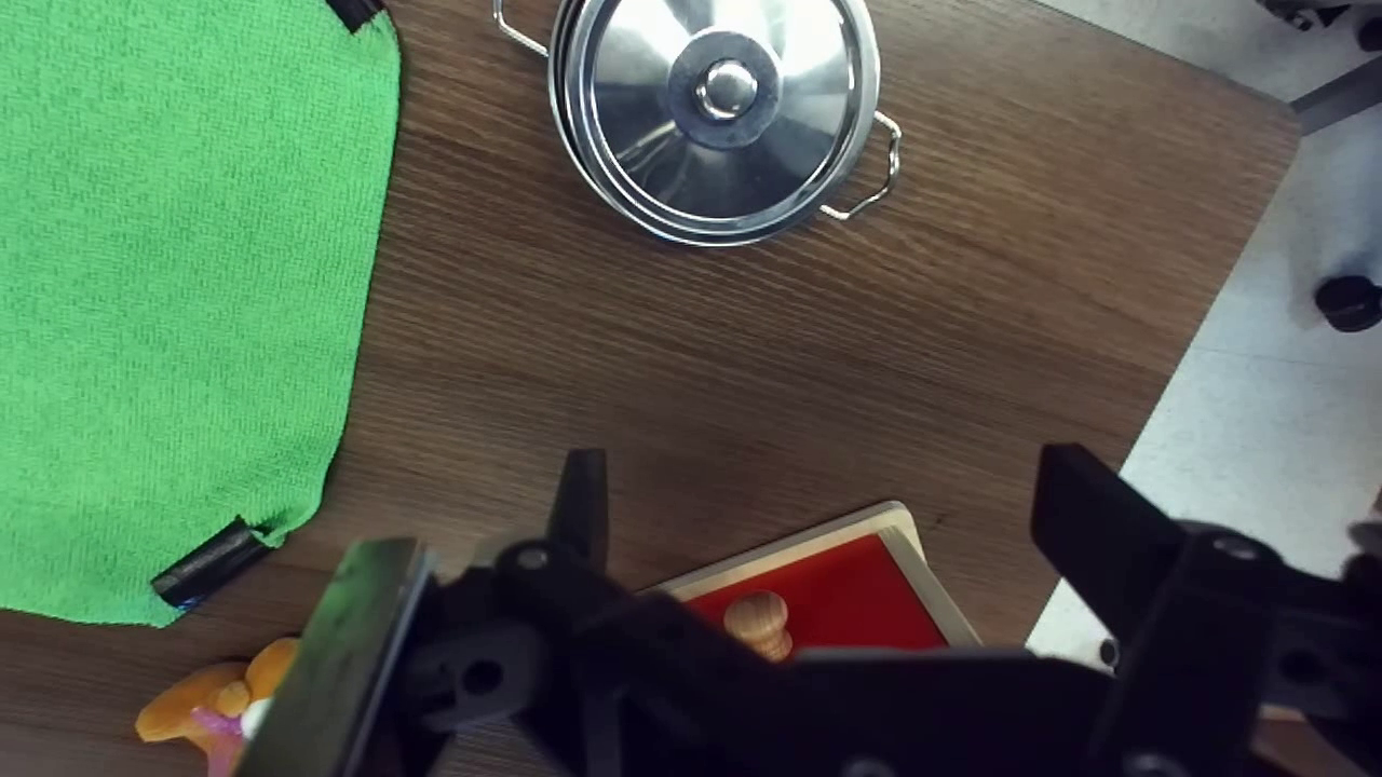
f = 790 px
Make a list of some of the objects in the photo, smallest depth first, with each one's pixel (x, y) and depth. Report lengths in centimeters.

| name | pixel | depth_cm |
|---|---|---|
| silver metal pot | [701, 122] | 25.0 |
| green cloth | [194, 191] | 28.1 |
| orange plush toy | [218, 708] | 31.1 |
| red wooden box | [862, 578] | 31.1 |

